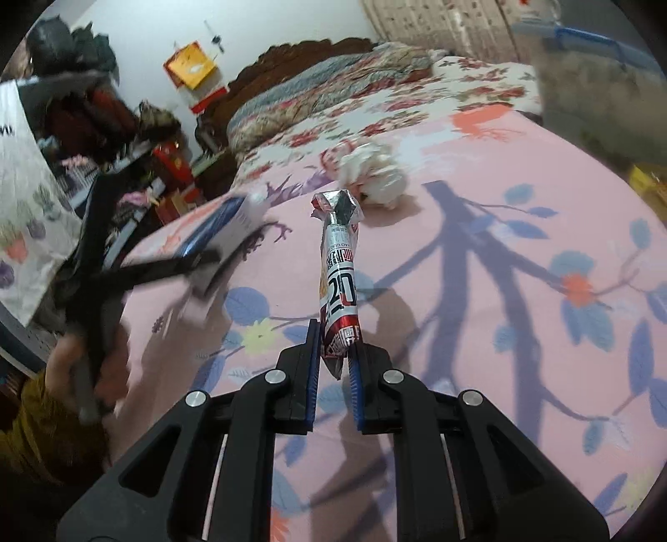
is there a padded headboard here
No
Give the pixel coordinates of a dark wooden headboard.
(291, 58)
